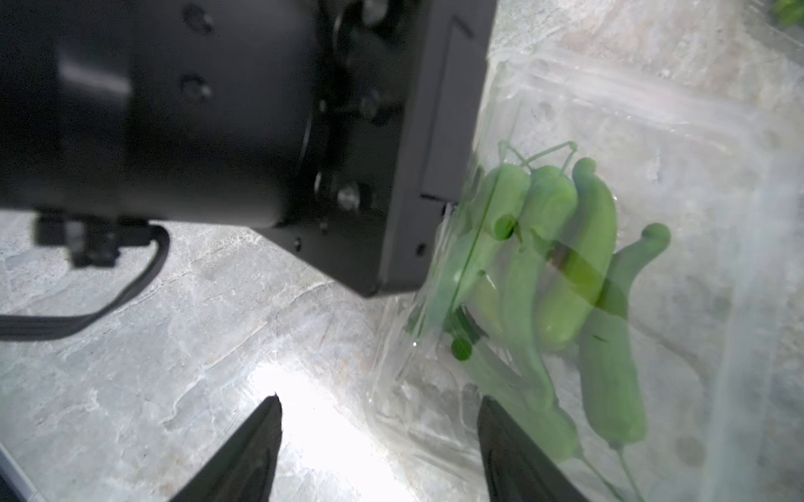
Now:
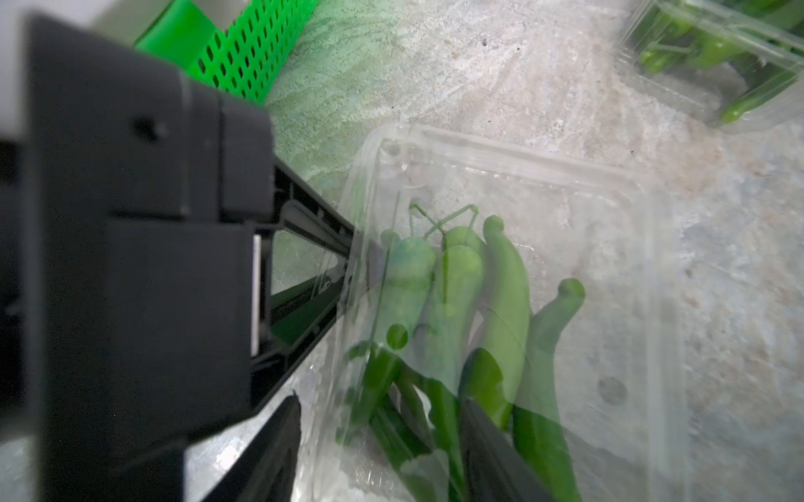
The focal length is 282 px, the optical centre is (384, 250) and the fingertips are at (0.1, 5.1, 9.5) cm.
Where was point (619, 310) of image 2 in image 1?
[696, 268]
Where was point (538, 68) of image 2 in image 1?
[651, 11]
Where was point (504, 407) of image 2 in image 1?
[575, 326]
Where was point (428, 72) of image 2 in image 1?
[528, 10]
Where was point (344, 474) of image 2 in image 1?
[408, 368]
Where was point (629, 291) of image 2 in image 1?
[711, 252]
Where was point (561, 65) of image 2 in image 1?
[679, 9]
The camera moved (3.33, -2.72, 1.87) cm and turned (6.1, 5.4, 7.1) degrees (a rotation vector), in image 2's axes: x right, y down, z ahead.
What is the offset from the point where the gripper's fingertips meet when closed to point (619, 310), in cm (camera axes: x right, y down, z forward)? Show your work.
In image 1: (696, 268)
Lens distortion: small
Without the rotation = (696, 268) rotated by (-6.1, -5.4, -7.1) degrees = (645, 261)
Shift in y = 261 - 310 = -49 px
Pixels from centre = 261 - 250 = 11 px
Depth = (focal length × move down - pixels from centre × move ahead) / shift = (282 × (-2.72) - 11 × 1.87) / (-49) = (-767.04 - 20.57) / (-49) = -787.61 / (-49) = 16.1 cm
Right of the camera ≈ 13.5 cm
Down from the camera ≈ 3.2 cm
From the fingertips = (right, down, depth) - fingertips = (13.5, 3.2, 16.1) - (0.1, 5.1, 9.5) = (13.4, -1.9, 6.6) cm
Between the fingers? no
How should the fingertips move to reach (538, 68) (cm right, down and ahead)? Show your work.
In image 1: (651, 11)
Lens distortion: small, but non-square pixels can throw off triangulation
Depth by eye ≈ 22.2 cm
Right of the camera ≈ 12.2 cm
Down from the camera ≈ -13.4 cm
From the fingertips = (right, down, depth) - fingertips = (12.2, -13.4, 22.2) - (0.1, 5.1, 9.5) = (12.1, -18.5, 12.7) cm
Between the fingers? no
